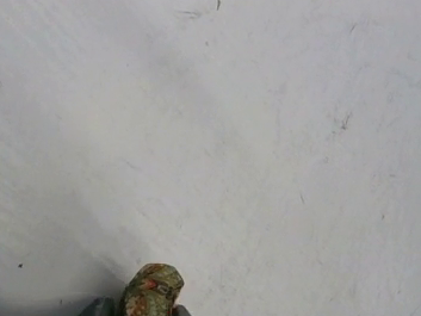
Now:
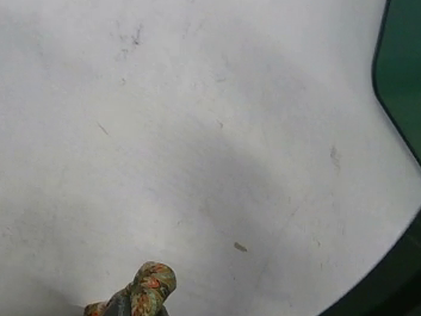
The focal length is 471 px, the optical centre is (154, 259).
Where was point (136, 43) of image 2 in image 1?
[344, 127]
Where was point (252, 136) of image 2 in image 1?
[401, 232]
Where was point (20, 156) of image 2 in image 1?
[240, 206]
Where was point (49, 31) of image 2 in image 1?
[289, 102]
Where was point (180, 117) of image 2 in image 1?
[357, 201]
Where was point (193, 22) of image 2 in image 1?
[387, 118]
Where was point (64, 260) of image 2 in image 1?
[244, 310]
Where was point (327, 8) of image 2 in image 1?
out of view
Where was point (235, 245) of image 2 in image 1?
out of view
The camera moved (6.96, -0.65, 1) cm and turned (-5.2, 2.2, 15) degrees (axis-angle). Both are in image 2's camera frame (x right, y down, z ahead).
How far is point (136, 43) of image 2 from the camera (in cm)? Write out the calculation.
Same point in image 1: (344, 127)
Lens distortion: small
Corrected for the turn = (344, 127) rotated by (5.2, -2.2, -15) degrees = (283, 38)
Parallax in x = 283 - 136 = 147 px
Pixels from centre = 283 - 154 = 129 px
Depth = (focal length * move right - pixels from centre * move ahead) / parallax = (471 * 6.96 - 129 * 1) / 147 = (3278.16 - 129) / 147 = 3149.16 / 147 = 21.4 cm
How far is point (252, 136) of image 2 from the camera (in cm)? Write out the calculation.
Same point in image 1: (401, 232)
Lens distortion: small
Corrected for the turn = (401, 232) rotated by (5.2, -2.2, -15) degrees = (361, 129)
Parallax in x = 361 - 252 = 109 px
Pixels from centre = 361 - 154 = 207 px
Depth = (focal length * move right - pixels from centre * move ahead) / parallax = (471 * 6.96 - 207 * 1) / 109 = (3278.16 - 207) / 109 = 3071.16 / 109 = 28.2 cm
